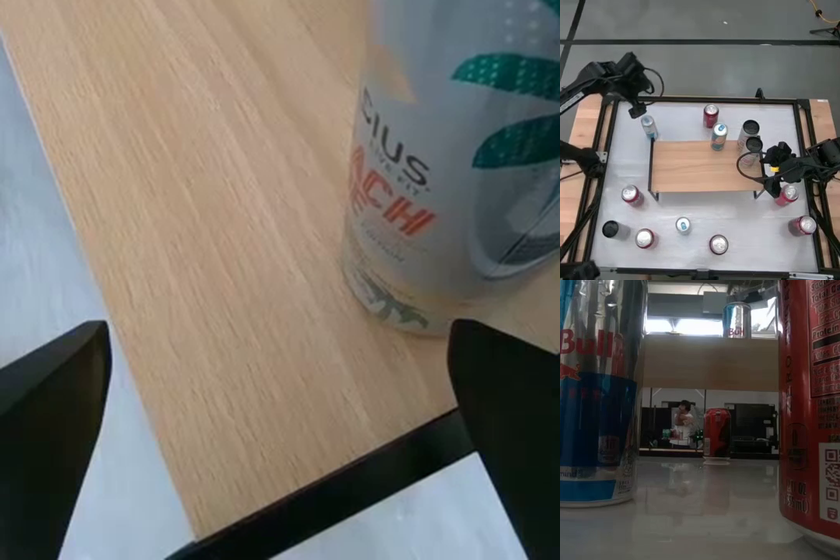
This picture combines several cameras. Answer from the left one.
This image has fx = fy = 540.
What left-right shift would put the TCP in line with the green leaf at pixel (500, 149) (centimeters)? Tell me briefly.
Answer: Something like 2.9 centimetres to the right.
